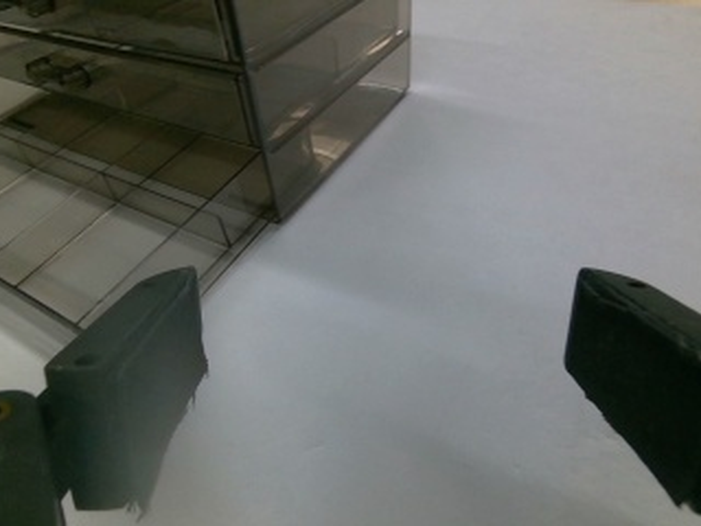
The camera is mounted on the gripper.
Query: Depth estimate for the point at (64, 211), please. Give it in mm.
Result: Somewhere near 227 mm.
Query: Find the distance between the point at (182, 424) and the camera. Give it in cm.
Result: About 14.8 cm from the camera.
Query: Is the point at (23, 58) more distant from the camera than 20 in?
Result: no
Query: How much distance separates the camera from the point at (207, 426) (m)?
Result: Estimated at 0.147 m.
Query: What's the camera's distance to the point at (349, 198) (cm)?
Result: I'd estimate 21.6 cm.
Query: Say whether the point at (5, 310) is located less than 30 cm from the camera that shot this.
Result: yes
